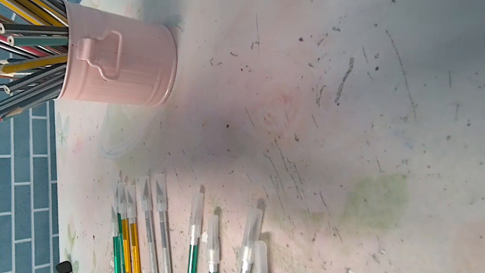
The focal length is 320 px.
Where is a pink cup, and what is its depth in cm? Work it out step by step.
Location: (122, 57)
Endpoints: (69, 51), (177, 60)
Apparent size = sqrt((177 - 69)^2 + (60 - 51)^2) = 108 px
Physical size ≈ 11.2 cm
Depth = focal length * physical size / apparent size = 320 * 11.2 / 108 = 33.2 cm
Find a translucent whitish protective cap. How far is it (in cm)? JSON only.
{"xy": [259, 271], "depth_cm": 25.2}
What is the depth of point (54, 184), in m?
0.795
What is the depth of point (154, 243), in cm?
39.4
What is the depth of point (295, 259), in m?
0.236
